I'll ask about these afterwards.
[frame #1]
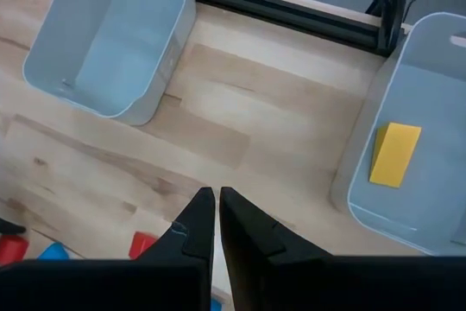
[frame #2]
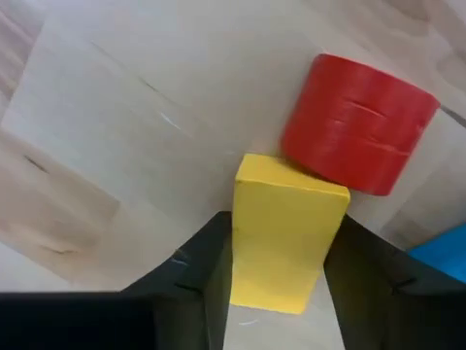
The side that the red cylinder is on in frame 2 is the right.
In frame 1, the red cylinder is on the left.
